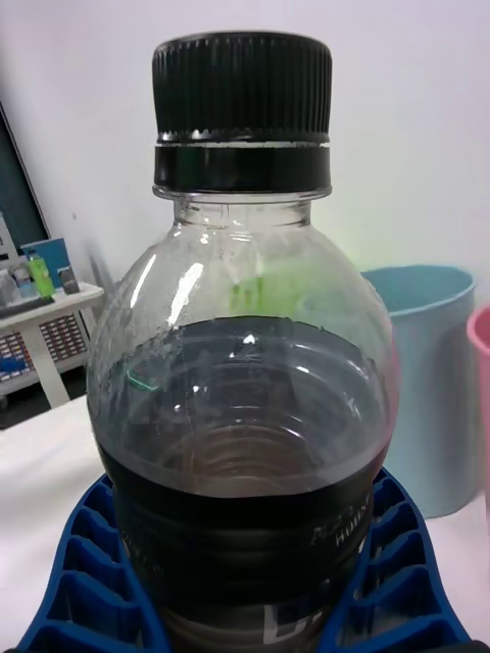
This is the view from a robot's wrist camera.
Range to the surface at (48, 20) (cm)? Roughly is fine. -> 135
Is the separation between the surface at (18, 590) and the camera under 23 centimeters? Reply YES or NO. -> NO.
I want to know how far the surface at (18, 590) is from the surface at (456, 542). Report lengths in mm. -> 445
